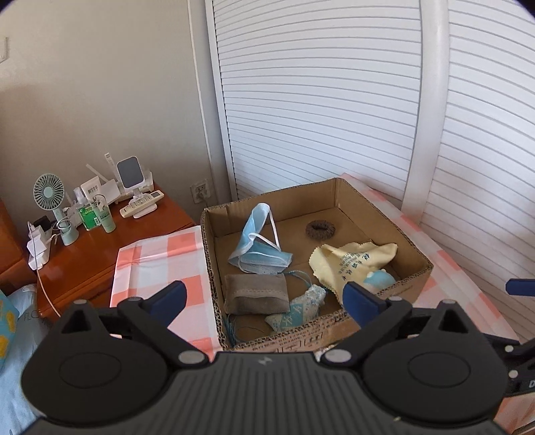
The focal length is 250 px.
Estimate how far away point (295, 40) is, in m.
0.494
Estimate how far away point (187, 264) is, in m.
0.397
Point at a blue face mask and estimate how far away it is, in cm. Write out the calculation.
Position in the image: (253, 256)
Endpoints: (242, 231), (292, 256)
Apparent span = sqrt((292 - 242)^2 + (256 - 231)^2) = 56 px
True span ≈ 7.9 cm
Distance = focal length * true span / apparent span = 250 * 7.9 / 56 = 35.3 cm
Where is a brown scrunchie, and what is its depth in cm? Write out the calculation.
Position in the image: (318, 230)
Endpoints: (305, 230), (335, 230)
Apparent span = 335 - 305 = 30 px
True span ≈ 4.8 cm
Distance = focal length * true span / apparent span = 250 * 4.8 / 30 = 40.0 cm
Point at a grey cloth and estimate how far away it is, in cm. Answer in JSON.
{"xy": [249, 293], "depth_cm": 29.2}
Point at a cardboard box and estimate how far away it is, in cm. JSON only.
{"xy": [333, 201], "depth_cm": 45.9}
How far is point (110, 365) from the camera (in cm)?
4.8
